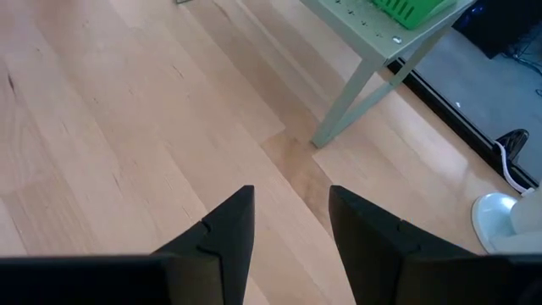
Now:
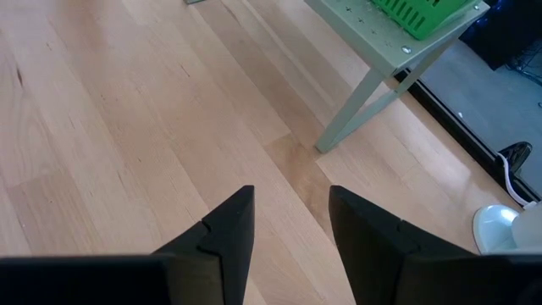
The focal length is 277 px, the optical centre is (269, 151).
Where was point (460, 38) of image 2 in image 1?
[453, 27]
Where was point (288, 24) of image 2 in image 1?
[280, 19]
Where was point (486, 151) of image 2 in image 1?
[483, 139]
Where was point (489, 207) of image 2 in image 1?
[488, 195]
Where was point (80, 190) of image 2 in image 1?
[76, 194]
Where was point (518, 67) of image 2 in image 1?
[515, 55]
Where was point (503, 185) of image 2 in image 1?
[501, 173]
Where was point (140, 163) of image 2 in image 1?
[135, 166]
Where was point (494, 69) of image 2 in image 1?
[490, 58]
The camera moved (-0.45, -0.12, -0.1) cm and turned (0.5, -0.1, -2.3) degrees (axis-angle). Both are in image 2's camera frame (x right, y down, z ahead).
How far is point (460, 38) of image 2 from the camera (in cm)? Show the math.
Match in image 1: (453, 27)
Lens distortion: small
Without the rotation = (453, 27) rotated by (-0.5, 0.1, 2.3) degrees = (458, 37)
Disparity in x = 458 − 460 = -2 px, too small to triangulate
Depth by eye ≈ 229.7 cm
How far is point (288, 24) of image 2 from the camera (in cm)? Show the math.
Match in image 1: (280, 19)
Lens distortion: small
Without the rotation = (280, 19) rotated by (-0.5, 0.1, 2.3) degrees = (286, 22)
Disparity in x = 286 − 288 = -2 px, too small to triangulate
Depth by eye ≈ 46.4 cm
